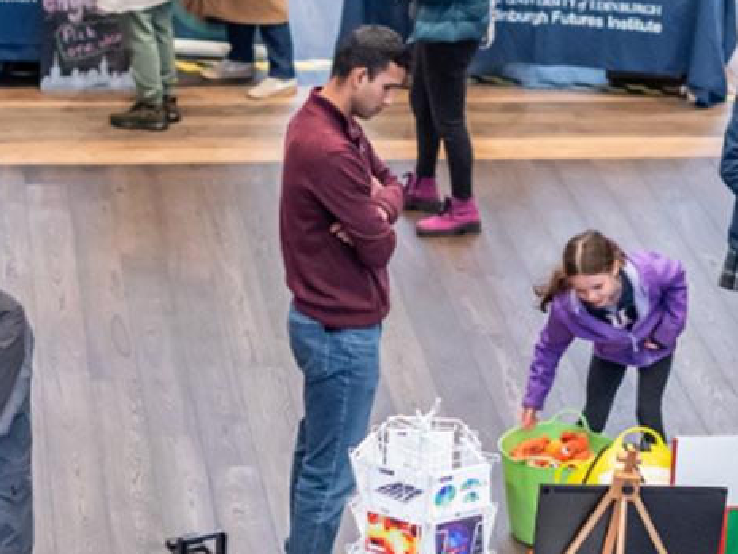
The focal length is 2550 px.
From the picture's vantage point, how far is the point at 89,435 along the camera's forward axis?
26.2ft

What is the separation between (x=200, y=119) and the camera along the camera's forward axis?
36.2 feet

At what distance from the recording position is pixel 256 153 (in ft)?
34.8

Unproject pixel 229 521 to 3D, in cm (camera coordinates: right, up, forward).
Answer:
(-41, -71, 743)

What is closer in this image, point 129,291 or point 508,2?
point 129,291

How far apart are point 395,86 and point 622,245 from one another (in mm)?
3310

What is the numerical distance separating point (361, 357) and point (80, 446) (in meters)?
1.63

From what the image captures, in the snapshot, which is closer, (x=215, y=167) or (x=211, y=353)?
(x=211, y=353)

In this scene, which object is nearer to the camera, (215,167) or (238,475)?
(238,475)

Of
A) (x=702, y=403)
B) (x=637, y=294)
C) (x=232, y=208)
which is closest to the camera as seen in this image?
(x=637, y=294)

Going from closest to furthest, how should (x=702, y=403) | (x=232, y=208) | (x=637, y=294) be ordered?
(x=637, y=294) < (x=702, y=403) < (x=232, y=208)

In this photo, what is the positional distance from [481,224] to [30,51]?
2.63 metres

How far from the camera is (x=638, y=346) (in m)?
7.00

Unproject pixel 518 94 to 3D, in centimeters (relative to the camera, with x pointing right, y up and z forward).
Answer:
(68, 83, 1154)

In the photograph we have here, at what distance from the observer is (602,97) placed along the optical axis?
37.7 feet

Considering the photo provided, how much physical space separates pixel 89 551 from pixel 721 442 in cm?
208

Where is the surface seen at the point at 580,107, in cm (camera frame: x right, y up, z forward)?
(94, 76, 1135)

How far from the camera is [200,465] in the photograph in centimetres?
779

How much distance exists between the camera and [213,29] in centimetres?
1184

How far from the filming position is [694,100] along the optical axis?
37.4 ft

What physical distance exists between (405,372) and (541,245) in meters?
1.34

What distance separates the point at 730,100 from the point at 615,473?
240 inches

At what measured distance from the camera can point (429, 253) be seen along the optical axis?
376 inches
